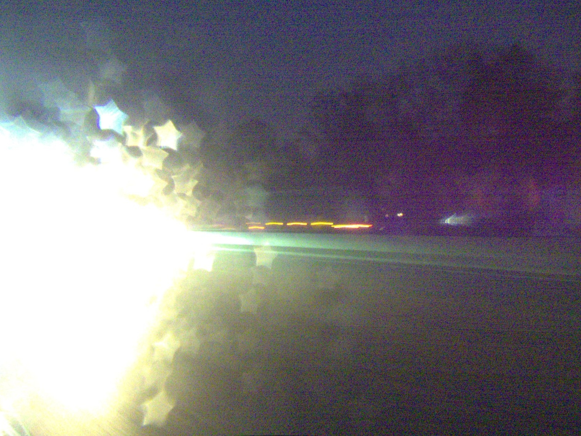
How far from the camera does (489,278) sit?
355 inches

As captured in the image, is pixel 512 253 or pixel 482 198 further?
pixel 482 198

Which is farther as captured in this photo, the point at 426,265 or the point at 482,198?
the point at 482,198

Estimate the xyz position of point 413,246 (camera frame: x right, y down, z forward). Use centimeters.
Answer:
(411, 91, 1229)

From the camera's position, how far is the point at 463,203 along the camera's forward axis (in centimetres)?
3980

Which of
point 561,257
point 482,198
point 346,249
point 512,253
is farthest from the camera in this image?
point 482,198

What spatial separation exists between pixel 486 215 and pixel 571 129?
13.6 m

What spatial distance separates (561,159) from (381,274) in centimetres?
3616

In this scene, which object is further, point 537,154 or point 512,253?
point 537,154

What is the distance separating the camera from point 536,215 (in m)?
32.6

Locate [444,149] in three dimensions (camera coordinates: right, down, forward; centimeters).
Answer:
(2250, -971, 5381)

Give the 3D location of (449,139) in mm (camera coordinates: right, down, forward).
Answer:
(23185, -11117, 53640)

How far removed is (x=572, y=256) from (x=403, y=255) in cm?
444

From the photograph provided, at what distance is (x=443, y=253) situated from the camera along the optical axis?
1166 centimetres

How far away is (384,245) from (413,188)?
108ft

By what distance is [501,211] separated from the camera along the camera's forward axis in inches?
1355

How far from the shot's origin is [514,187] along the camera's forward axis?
37626mm

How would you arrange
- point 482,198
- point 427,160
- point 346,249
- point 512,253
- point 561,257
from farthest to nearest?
point 427,160 → point 482,198 → point 346,249 → point 512,253 → point 561,257

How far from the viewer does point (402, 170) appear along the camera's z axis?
47494mm

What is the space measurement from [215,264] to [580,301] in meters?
10.1

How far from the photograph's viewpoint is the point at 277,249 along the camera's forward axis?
16241mm

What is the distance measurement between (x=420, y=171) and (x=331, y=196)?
2260 cm

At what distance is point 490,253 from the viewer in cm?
1082
